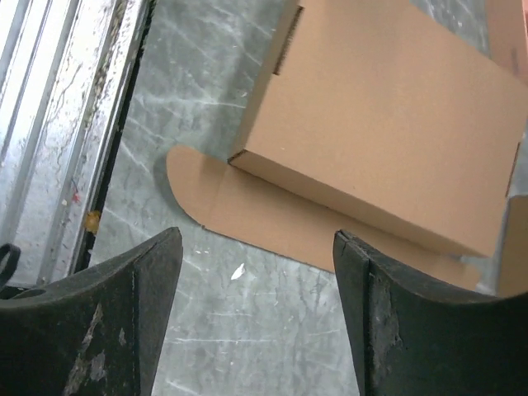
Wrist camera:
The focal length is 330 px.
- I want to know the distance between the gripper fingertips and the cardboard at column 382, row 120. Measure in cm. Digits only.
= 16.7
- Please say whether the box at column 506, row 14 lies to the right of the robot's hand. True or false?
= True
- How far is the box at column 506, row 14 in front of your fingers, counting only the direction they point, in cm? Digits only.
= 31.9
